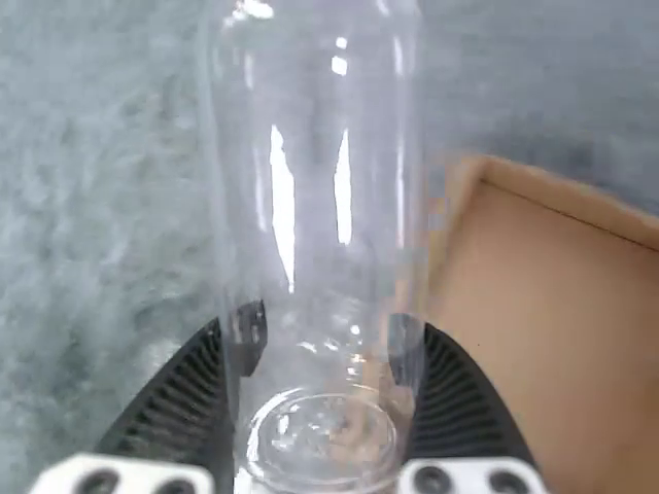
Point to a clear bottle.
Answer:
(314, 206)

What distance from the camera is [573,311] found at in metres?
0.24

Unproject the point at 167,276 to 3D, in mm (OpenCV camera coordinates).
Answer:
(-93, 15, 250)

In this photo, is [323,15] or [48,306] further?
[48,306]

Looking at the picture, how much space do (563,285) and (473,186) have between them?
0.07 meters

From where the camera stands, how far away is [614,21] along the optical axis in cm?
24.0

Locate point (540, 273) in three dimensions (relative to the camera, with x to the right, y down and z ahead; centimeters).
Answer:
(10.4, 1.3, 24.2)

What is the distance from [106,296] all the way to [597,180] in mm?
268

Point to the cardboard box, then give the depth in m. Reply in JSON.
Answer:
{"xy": [556, 340], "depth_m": 0.244}

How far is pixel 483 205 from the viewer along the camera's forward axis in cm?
24.1

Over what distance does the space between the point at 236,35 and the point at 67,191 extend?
4.90 inches

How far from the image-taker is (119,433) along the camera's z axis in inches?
3.23

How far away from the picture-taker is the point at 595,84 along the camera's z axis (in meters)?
0.24

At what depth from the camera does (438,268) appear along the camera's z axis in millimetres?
243

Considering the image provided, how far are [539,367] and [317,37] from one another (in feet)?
0.65

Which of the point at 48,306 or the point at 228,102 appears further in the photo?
the point at 48,306

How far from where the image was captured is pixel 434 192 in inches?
9.55

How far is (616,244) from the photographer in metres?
0.24
